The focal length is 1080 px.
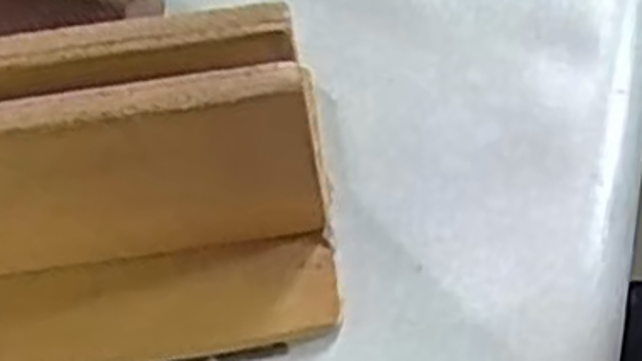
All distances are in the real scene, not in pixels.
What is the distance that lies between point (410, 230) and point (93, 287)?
4.39 inches

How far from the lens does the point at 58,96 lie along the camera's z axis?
28.7 centimetres

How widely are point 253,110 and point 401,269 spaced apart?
0.11 meters

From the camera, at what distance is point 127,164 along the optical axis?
0.30 metres

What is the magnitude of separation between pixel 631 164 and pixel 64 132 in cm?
20.9

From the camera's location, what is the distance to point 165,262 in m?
0.37

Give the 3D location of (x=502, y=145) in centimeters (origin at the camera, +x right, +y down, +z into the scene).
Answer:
(6.6, -1.3, 39.3)

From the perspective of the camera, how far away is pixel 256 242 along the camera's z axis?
1.212 feet

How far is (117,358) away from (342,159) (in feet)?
0.35

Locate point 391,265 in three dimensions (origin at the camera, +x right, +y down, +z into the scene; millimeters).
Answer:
(25, 30, 380)

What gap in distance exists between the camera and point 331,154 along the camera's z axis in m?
0.40

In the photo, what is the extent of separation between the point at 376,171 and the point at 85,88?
13.6 cm

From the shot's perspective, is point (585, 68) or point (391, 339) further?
point (585, 68)

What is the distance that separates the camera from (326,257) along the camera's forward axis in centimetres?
37.1

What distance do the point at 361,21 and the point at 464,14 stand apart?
4.0cm

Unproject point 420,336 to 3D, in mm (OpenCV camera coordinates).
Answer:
(34, 52, 368)

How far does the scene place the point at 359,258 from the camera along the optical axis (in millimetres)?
381

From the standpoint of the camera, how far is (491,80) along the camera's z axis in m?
0.40

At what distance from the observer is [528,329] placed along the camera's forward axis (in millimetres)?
365
